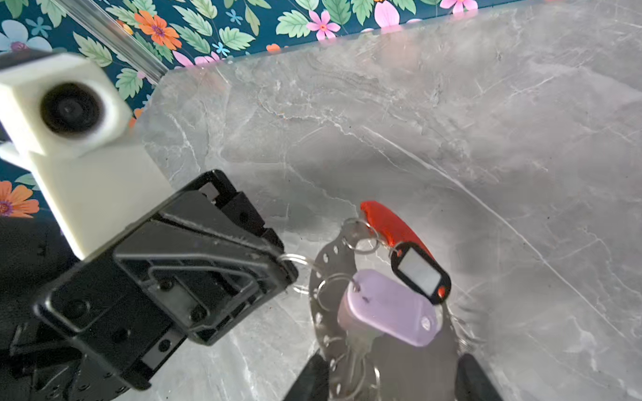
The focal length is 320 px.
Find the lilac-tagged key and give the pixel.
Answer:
(387, 312)

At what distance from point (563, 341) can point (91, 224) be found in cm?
31.4

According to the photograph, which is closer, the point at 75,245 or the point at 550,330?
the point at 75,245

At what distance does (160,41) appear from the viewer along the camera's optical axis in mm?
766

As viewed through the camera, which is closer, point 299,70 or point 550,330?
point 550,330

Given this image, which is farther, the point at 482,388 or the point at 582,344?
the point at 582,344

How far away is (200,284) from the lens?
0.542ft

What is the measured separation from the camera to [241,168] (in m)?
0.521

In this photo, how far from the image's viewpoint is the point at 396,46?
46.3 cm

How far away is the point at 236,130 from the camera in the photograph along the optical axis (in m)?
0.574

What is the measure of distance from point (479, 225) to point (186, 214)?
25.3 centimetres

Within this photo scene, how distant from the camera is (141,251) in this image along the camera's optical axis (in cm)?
15.4

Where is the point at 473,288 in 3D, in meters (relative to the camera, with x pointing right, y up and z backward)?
(0.142, -0.077, -0.273)

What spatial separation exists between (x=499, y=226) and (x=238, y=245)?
246 millimetres

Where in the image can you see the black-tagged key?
[419,273]

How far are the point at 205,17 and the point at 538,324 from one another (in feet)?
2.360

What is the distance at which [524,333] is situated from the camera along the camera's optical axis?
238mm

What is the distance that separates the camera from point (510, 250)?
26.8 centimetres

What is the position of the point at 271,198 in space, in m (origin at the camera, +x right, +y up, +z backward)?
(-0.062, 0.004, -0.460)
